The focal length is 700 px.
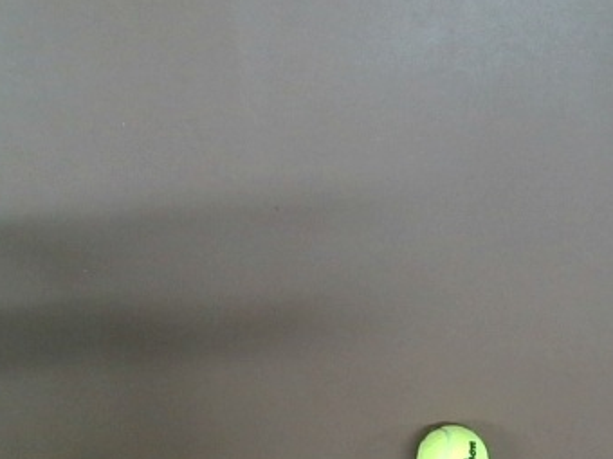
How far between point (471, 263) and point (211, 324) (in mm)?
252

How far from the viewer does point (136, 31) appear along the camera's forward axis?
62.3 centimetres

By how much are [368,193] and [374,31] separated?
5.54 inches

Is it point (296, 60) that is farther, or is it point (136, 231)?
point (136, 231)

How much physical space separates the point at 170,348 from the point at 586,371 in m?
0.402

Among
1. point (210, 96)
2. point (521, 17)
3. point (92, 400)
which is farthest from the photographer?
point (92, 400)

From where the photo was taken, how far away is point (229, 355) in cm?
67.8

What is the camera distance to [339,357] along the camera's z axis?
0.667 m

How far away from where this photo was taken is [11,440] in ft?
2.364

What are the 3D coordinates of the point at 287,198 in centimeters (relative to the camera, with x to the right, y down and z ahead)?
(-1.6, -2.7, 64.0)

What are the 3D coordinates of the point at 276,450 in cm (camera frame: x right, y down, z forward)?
(-2.9, 22.1, 69.4)

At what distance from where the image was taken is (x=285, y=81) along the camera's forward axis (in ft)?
2.030

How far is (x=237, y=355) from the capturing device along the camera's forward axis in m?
0.677

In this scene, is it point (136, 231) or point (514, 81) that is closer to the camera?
point (514, 81)

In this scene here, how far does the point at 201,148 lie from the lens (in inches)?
25.15

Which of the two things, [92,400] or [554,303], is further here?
[92,400]

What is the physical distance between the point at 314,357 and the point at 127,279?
0.191 metres

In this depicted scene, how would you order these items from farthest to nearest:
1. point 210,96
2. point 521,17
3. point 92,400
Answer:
point 92,400 → point 210,96 → point 521,17

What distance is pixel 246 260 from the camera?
25.84 inches

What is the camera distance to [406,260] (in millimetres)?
641

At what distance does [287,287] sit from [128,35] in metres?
0.262

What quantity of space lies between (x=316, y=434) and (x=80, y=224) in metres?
0.302

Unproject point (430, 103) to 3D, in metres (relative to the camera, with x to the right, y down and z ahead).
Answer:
(0.109, -0.111, 0.610)
